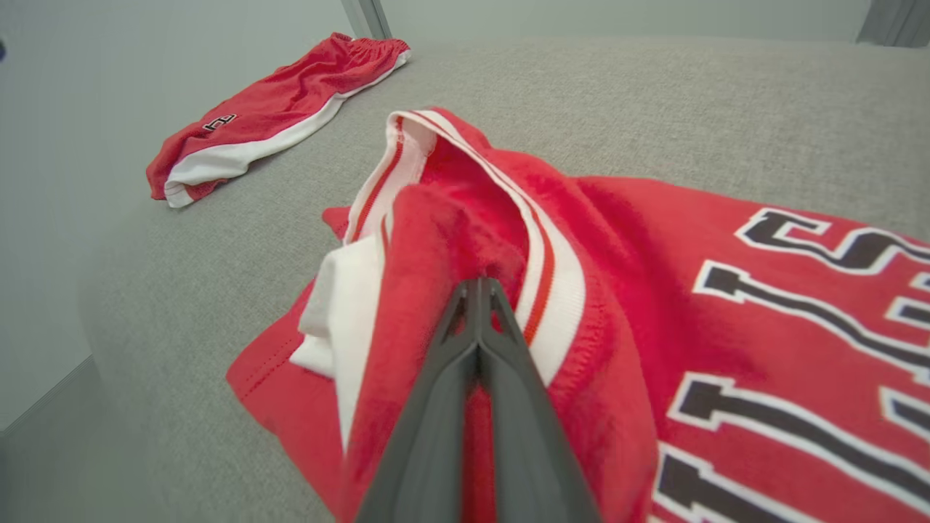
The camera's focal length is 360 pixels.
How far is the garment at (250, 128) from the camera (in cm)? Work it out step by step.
True size ≈ 27.9 cm
Edge pixels: (152, 190), (393, 39)
Size in pixels = sqrt((393 - 152)^2 + (190 - 39)^2) = 284 px
Depth = focal length * true size / size in pixels = 360 * 27.9 / 284 = 35.4 cm
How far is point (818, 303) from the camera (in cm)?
8.9
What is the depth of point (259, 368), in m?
0.160
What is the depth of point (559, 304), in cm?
10.1
